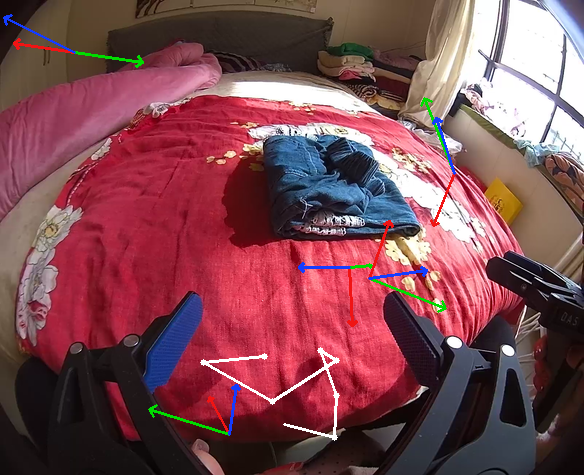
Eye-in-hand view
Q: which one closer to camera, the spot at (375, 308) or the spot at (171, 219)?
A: the spot at (375, 308)
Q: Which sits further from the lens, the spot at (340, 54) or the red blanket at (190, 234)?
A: the spot at (340, 54)
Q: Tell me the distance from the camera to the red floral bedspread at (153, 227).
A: about 217 millimetres
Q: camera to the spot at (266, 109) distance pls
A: about 544 millimetres
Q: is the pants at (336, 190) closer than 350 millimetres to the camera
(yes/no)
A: yes
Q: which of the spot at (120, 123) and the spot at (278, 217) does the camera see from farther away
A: the spot at (120, 123)
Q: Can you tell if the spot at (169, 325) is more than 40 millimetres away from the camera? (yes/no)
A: yes
